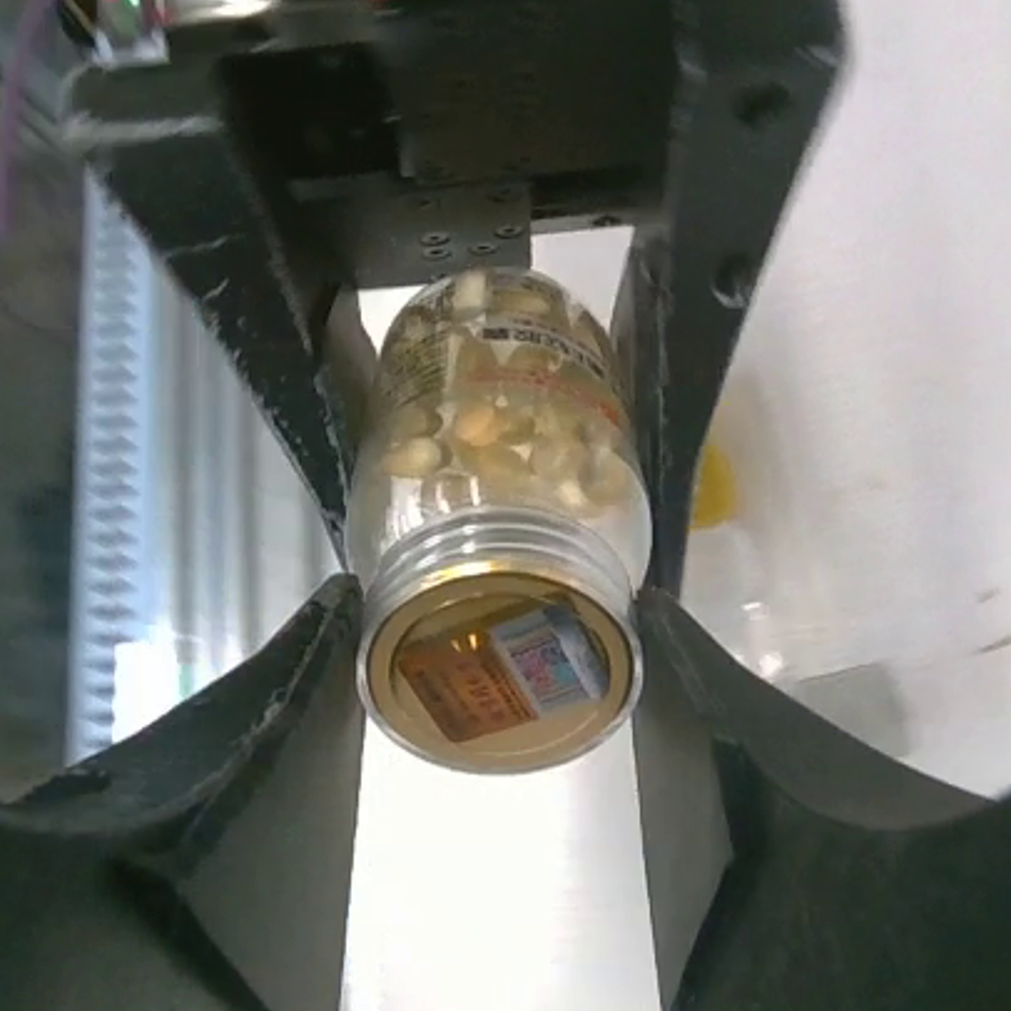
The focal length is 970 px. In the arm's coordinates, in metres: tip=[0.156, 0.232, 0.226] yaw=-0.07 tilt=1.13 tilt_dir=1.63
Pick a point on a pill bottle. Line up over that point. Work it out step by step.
Pill bottle: pixel (496, 541)
Going straight down, the gripper lands at: (504, 607)
Error right in the image ≈ 0.005 m
Error up in the image ≈ 0.006 m
Image right, in the arm's axes = (cos(yaw), sin(yaw)) = (cos(-0.07), sin(-0.07)) = (0.998, -0.070)
Image up, in the arm's axes = (-sin(yaw), cos(yaw)) = (0.070, 0.998)
Move = error right × image right + error up × image up = 0.005 × (0.998, -0.070) + 0.006 × (0.070, 0.998) = (0.005, 0.006) m
New position = tip + move = (0.156, 0.232) + (0.005, 0.006) = (0.161, 0.238) m
Length of the move = √(0.005² + 0.006²) = 0.008 m
Already lined up (within 0.02 m)? 0.008 < 0.02, so yes
